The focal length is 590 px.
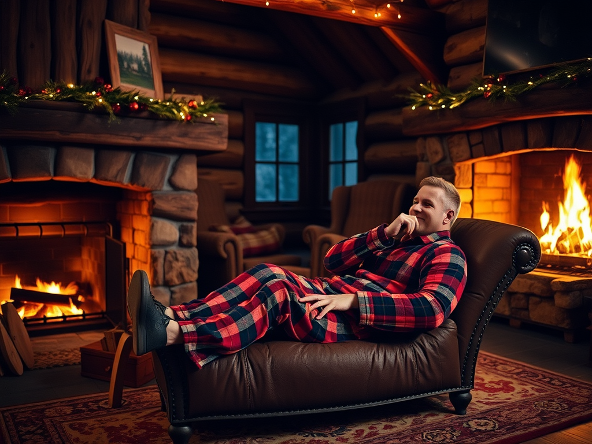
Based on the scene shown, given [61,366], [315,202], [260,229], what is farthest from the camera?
[315,202]

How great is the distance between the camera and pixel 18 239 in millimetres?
4355

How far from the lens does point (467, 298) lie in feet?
8.99

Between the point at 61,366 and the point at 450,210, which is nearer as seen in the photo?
the point at 450,210

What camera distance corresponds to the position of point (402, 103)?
234 inches

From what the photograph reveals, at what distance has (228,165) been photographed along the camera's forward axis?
6582 millimetres

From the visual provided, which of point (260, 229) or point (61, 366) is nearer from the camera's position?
point (61, 366)

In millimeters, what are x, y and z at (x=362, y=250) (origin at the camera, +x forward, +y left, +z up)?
(2975, -337, -144)

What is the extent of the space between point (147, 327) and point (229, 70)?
184 inches

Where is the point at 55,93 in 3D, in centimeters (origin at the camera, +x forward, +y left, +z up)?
(356, 146, 77)

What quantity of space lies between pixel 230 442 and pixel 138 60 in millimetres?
2770

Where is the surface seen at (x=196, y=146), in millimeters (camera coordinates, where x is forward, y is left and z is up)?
(4035, 679, 517)

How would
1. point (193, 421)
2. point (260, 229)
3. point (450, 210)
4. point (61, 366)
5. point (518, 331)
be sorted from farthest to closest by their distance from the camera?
point (260, 229) > point (518, 331) > point (61, 366) > point (450, 210) > point (193, 421)

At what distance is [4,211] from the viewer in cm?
425

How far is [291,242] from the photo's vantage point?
701cm

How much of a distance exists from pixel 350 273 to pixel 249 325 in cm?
88

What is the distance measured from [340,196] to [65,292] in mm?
2588

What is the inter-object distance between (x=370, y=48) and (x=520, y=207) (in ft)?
7.04

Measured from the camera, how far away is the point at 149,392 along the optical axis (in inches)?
122

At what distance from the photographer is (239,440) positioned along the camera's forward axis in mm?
2490

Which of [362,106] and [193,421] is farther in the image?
[362,106]

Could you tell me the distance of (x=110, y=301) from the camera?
14.6ft

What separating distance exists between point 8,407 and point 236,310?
1336mm
